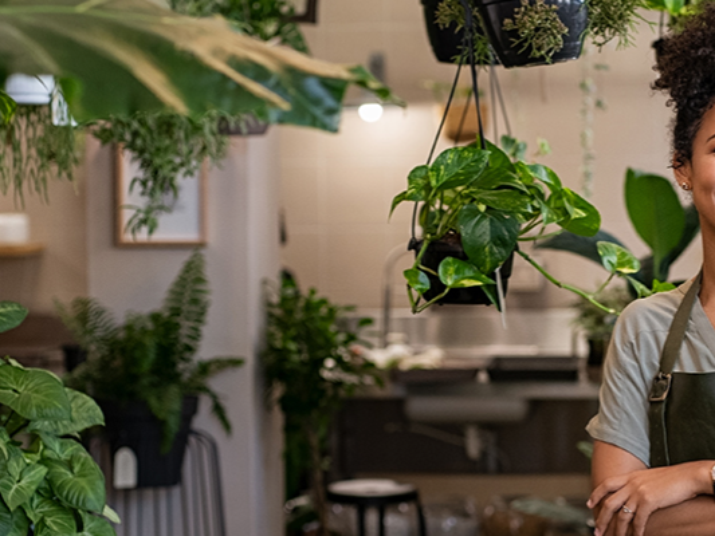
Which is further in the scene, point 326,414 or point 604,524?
point 326,414

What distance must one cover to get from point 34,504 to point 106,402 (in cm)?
194

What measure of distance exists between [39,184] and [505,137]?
1349 millimetres

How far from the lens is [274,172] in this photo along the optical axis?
458 centimetres

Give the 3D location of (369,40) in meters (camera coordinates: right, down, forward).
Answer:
(0.06, -1.01, 5.97)

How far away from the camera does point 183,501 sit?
418 cm

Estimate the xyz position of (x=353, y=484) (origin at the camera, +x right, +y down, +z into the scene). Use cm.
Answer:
(-1, 77, 476)

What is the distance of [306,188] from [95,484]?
13.5ft

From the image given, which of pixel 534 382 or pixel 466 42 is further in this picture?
pixel 534 382

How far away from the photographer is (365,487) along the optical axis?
469 centimetres

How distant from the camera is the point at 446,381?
519cm

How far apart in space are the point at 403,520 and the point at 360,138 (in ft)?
6.62

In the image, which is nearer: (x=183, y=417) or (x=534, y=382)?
(x=183, y=417)

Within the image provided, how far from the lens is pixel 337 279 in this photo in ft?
19.9

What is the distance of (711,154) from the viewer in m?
1.56

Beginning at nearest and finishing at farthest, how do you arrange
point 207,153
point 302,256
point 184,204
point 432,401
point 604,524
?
1. point 604,524
2. point 207,153
3. point 184,204
4. point 432,401
5. point 302,256

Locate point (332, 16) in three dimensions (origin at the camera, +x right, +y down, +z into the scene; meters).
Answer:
(-0.11, -1.12, 6.00)

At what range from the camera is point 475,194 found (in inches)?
68.0

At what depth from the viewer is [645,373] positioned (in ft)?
5.38

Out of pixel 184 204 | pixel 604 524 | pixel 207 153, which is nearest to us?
pixel 604 524

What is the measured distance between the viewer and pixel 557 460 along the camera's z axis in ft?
17.4

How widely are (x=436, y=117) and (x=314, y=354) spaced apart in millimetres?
1839

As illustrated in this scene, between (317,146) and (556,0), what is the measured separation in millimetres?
4340
